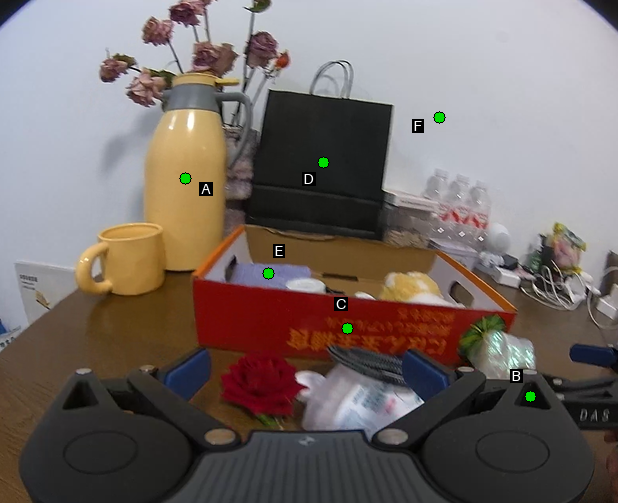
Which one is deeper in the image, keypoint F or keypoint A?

Keypoint F

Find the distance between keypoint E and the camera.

360 millimetres

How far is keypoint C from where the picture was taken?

249 millimetres

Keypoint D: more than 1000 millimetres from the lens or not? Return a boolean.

False

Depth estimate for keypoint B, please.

68 millimetres

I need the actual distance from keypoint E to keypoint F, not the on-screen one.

585 millimetres

